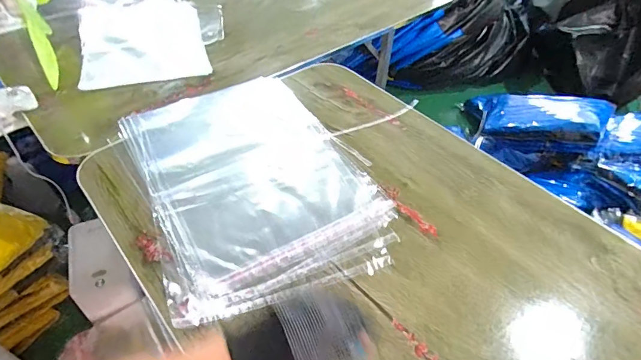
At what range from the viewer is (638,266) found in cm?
56.4

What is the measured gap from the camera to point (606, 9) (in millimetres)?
1519

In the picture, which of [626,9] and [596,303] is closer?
[596,303]

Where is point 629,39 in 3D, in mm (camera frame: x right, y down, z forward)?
(1188, -542, 1526)

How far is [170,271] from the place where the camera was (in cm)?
51.6

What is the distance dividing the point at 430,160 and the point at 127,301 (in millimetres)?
710

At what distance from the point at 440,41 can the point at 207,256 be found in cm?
129.3

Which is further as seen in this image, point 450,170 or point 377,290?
point 450,170

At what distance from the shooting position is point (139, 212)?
0.585m

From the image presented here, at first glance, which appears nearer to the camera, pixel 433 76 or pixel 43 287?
pixel 43 287

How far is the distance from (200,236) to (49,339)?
2.046 ft

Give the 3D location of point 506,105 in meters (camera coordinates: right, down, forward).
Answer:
(0.627, -0.251, 1.336)

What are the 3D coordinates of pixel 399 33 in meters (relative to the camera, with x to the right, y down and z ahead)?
(0.285, -0.532, 1.433)

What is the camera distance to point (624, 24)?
4.953 ft

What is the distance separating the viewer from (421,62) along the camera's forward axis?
5.194 feet

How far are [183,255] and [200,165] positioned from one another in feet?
0.580

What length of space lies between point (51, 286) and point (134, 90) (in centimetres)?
48.0

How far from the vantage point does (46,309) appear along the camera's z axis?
2.915 feet

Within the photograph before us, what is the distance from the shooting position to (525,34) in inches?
68.65

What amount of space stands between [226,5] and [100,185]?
0.759m

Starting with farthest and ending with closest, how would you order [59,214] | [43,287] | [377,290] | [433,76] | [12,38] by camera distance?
[433,76]
[59,214]
[12,38]
[43,287]
[377,290]

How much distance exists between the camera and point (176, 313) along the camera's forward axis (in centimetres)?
46.5

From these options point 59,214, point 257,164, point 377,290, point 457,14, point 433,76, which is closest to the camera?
point 377,290
